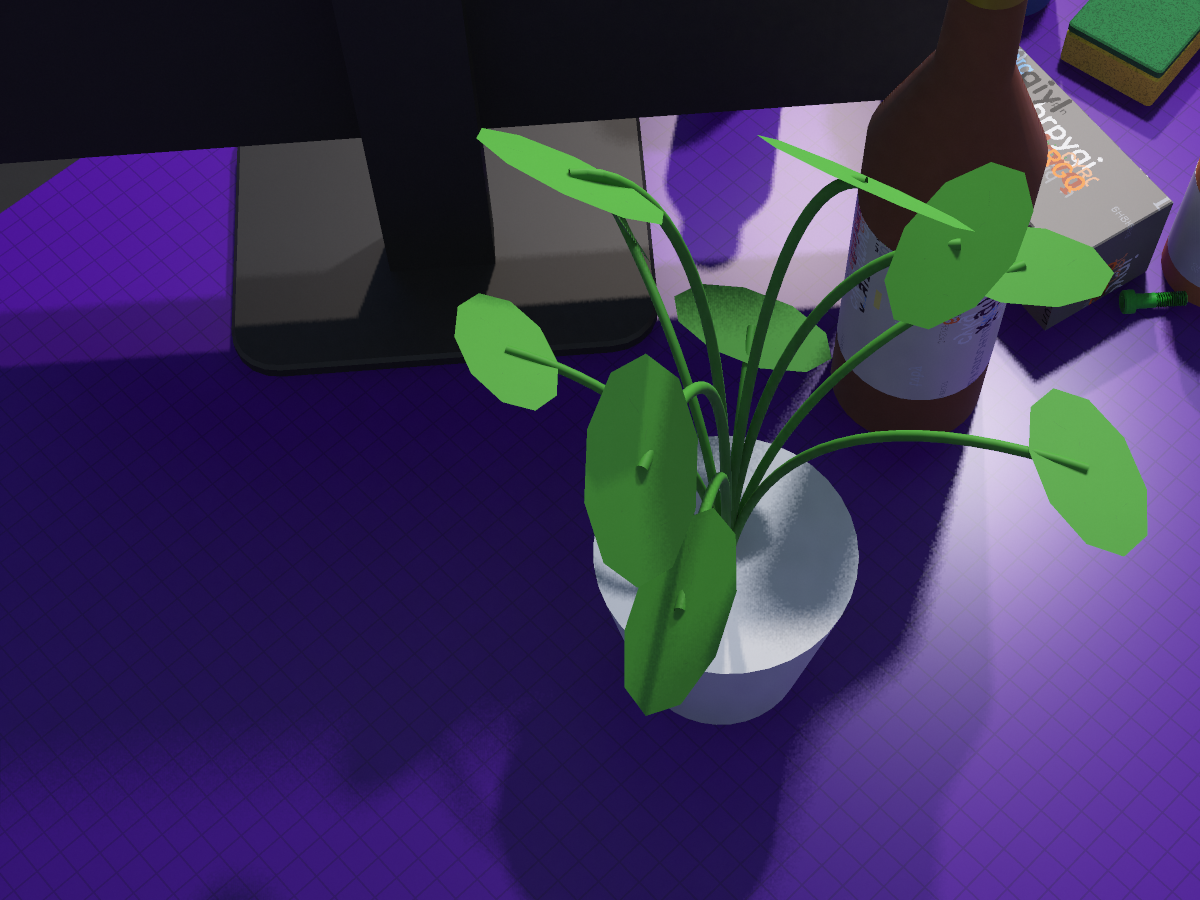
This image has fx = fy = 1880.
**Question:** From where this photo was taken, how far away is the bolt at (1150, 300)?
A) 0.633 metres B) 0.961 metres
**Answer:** B

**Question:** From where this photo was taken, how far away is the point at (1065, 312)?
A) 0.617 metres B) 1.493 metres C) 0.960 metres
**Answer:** C

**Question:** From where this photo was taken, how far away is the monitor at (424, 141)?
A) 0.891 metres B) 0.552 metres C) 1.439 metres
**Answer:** A

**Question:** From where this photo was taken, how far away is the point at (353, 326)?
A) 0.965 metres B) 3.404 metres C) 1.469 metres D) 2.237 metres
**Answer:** A

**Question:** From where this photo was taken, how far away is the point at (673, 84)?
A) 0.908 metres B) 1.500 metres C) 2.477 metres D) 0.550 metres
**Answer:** A

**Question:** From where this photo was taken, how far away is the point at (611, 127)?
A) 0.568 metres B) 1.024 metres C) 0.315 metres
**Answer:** B

